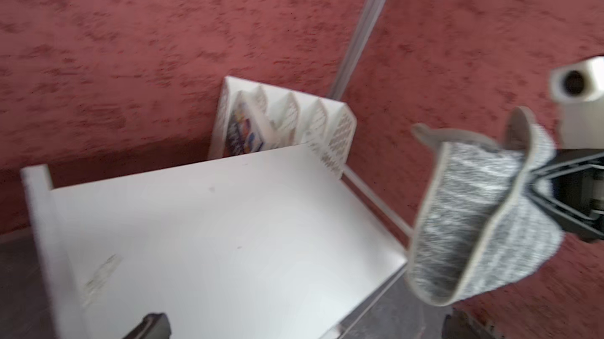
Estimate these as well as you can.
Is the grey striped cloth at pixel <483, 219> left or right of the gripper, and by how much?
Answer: Right by 12.7 centimetres
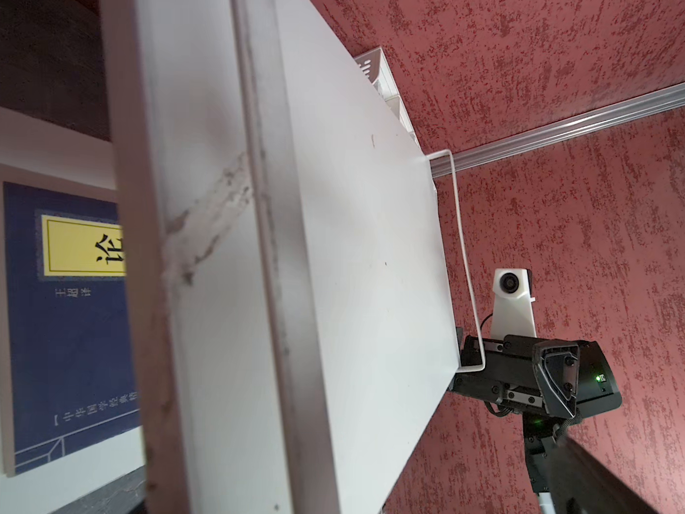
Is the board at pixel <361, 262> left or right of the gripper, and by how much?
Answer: Left by 1.3 centimetres
